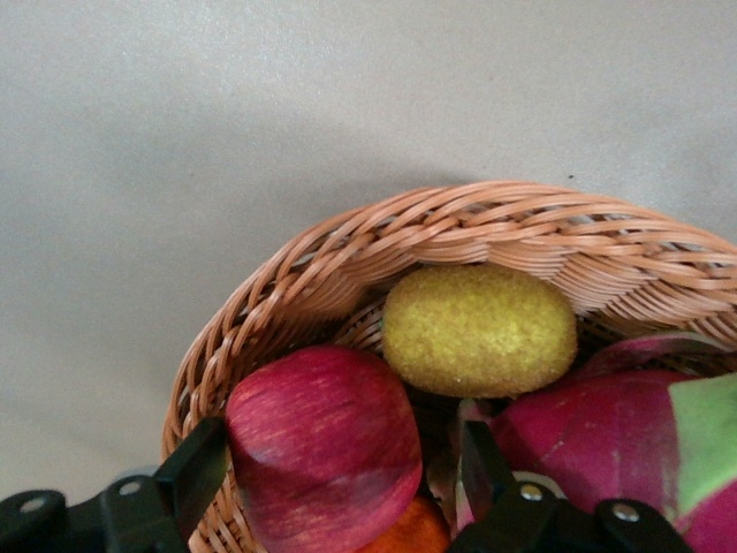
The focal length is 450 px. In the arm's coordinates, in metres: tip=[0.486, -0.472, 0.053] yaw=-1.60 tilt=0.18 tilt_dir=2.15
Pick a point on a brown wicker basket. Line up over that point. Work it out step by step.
Brown wicker basket: pixel (485, 219)
Going straight down, the gripper lands at: (343, 450)
Gap right in the image ≈ 0.048 m
Gap up in the image ≈ 0.084 m
Image right, in the arm's axes = (cos(yaw), sin(yaw)) = (cos(-1.60), sin(-1.60)) = (-0.029, -1.000)
Image up, in the arm's axes = (-sin(yaw), cos(yaw)) = (1.000, -0.029)
Move = gap right × image right + gap up × image up = 0.048 × (-0.029, -1.000) + 0.084 × (1.000, -0.029) = (0.083, -0.050) m
New position = tip + move = (0.486, -0.472) + (0.083, -0.050) = (0.569, -0.522) m
Length of the move = √(0.083² + (-0.050)²) = 0.097 m
Already lined up (within 0.02 m)? 0.097 ≥ 0.02, so no
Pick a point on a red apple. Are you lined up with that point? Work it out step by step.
Red apple: pixel (324, 445)
Going straight down, the gripper lands at: (343, 450)
Gap right in the image ≈ 0.000 m
Gap up in the image ≈ 0.017 m
Image right, in the arm's axes = (cos(yaw), sin(yaw)) = (cos(-1.60), sin(-1.60)) = (-0.029, -1.000)
Image up, in the arm's axes = (-sin(yaw), cos(yaw)) = (1.000, -0.029)
Move = gap right × image right + gap up × image up = 0.000 × (-0.029, -1.000) + 0.017 × (1.000, -0.029) = (0.017, 0.000) m
New position = tip + move = (0.486, -0.472) + (0.017, 0.000) = (0.503, -0.472) m
Length of the move = √(0.017² + 0.000²) = 0.017 m
Lined up (within 0.02 m)? 0.017 < 0.02, so yes
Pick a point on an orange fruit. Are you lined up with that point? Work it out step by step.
Orange fruit: pixel (404, 535)
Going straight down, the gripper lands at: (343, 450)
Gap right in the image ≈ 0.022 m
Gap up in the image ≈ -0.036 m
Image right, in the arm's axes = (cos(yaw), sin(yaw)) = (cos(-1.60), sin(-1.60)) = (-0.029, -1.000)
Image up, in the arm's axes = (-sin(yaw), cos(yaw)) = (1.000, -0.029)
Move = gap right × image right + gap up × image up = 0.022 × (-0.029, -1.000) + (-0.036) × (1.000, -0.029) = (-0.037, -0.021) m
New position = tip + move = (0.486, -0.472) + (-0.037, -0.021) = (0.449, -0.493) m
Length of the move = √((-0.037)² + (-0.021)²) = 0.043 m
Lined up (within 0.02 m)? 0.043 ≥ 0.02, so no
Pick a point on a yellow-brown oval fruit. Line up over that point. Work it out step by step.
Yellow-brown oval fruit: pixel (480, 331)
Going straight down, the gripper lands at: (343, 450)
Gap right in the image ≈ 0.047 m
Gap up in the image ≈ 0.049 m
Image right, in the arm's axes = (cos(yaw), sin(yaw)) = (cos(-1.60), sin(-1.60)) = (-0.029, -1.000)
Image up, in the arm's axes = (-sin(yaw), cos(yaw)) = (1.000, -0.029)
Move = gap right × image right + gap up × image up = 0.047 × (-0.029, -1.000) + 0.049 × (1.000, -0.029) = (0.048, -0.048) m
New position = tip + move = (0.486, -0.472) + (0.048, -0.048) = (0.534, -0.520) m
Length of the move = √(0.048² + (-0.048)²) = 0.068 m
Already lined up (within 0.02 m)? 0.068 ≥ 0.02, so no
